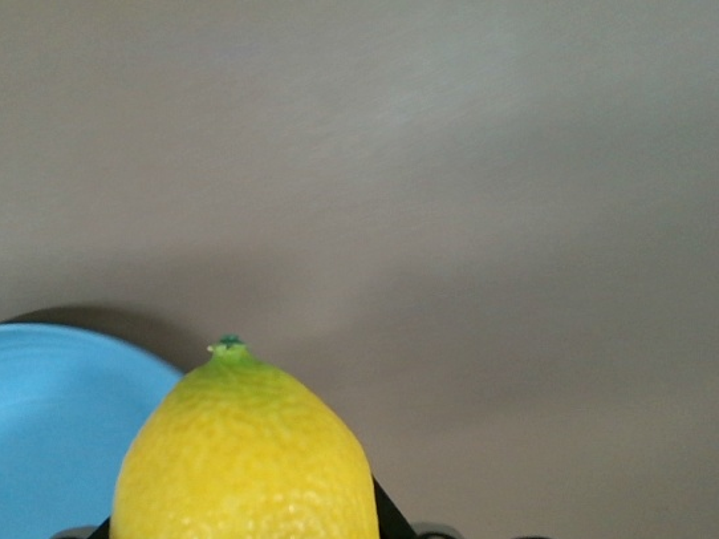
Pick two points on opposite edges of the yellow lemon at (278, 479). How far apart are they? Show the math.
Physical size ≈ 5.4 cm
Opposite edges: (118, 479), (372, 479)
Apparent size = 372 - 118 = 254 px
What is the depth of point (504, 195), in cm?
24.5
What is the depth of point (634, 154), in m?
0.248
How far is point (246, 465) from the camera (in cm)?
9.7
